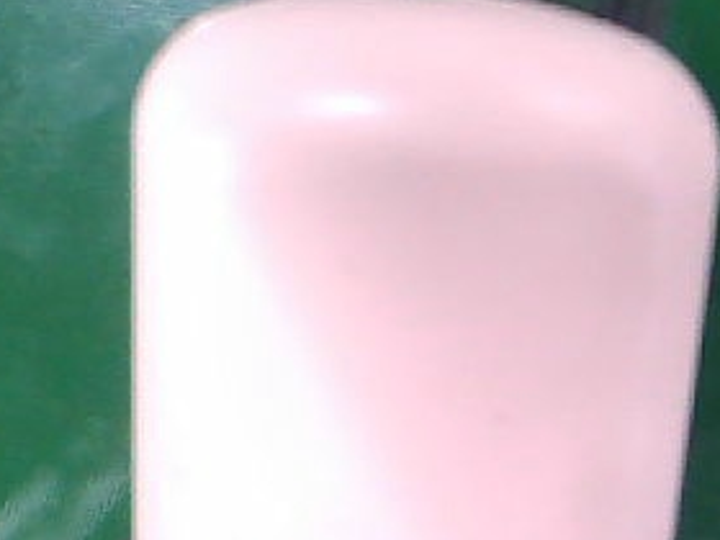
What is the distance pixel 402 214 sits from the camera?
0.274 feet

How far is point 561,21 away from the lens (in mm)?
90

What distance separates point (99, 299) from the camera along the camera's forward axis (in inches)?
9.00

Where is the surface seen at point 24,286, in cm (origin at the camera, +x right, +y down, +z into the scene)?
(-6.0, 0.3, 22.9)

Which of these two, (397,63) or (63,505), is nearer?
(397,63)

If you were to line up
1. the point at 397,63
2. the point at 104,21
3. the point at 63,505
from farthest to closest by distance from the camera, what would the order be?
the point at 63,505 > the point at 104,21 > the point at 397,63

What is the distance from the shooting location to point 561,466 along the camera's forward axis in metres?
0.089

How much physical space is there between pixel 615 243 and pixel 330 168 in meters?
0.021

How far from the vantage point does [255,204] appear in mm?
85

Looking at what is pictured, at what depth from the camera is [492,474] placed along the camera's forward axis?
0.287 feet

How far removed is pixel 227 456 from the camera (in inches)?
3.52

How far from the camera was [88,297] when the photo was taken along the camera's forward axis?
0.229 meters

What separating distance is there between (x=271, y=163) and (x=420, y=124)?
10mm

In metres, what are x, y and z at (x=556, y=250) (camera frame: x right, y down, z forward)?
(0.013, -0.001, 0.086)

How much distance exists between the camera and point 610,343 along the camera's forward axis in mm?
89

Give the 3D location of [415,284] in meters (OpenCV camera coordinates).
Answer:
(0.004, 0.001, 0.085)

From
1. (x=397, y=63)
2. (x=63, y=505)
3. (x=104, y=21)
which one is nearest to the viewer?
(x=397, y=63)

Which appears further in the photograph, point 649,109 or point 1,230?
point 1,230

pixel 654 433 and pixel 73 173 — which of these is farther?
pixel 73 173

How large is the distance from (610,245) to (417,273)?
14 millimetres
